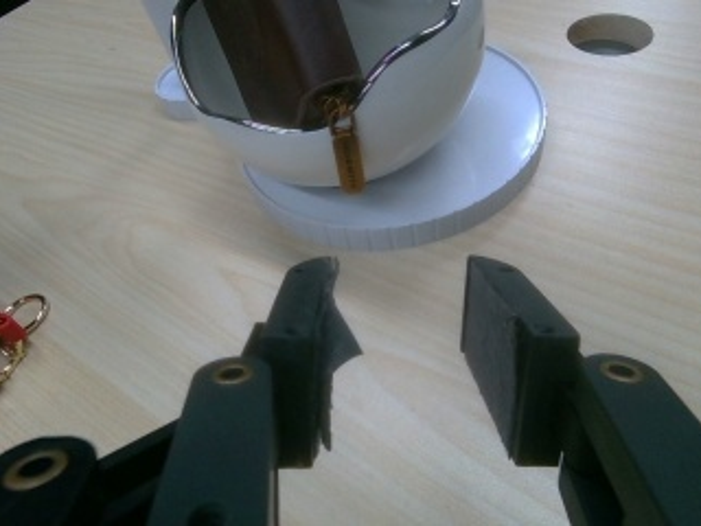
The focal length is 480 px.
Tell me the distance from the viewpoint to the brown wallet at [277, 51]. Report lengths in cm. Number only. 16.4
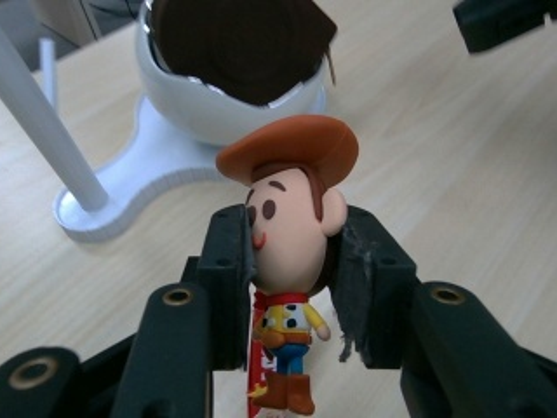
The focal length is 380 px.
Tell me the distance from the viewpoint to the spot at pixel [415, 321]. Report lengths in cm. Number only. 7.0
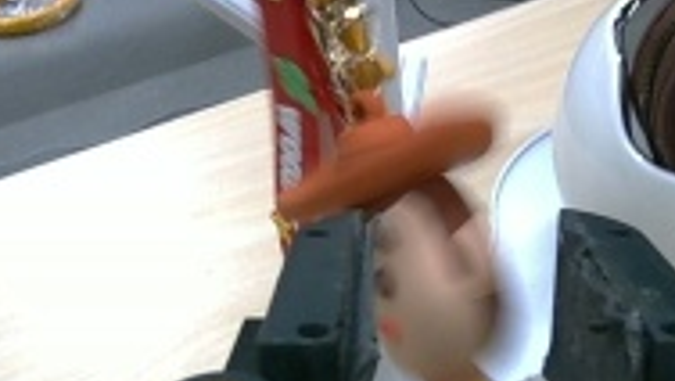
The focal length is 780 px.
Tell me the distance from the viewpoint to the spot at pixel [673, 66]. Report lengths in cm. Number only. 19.7
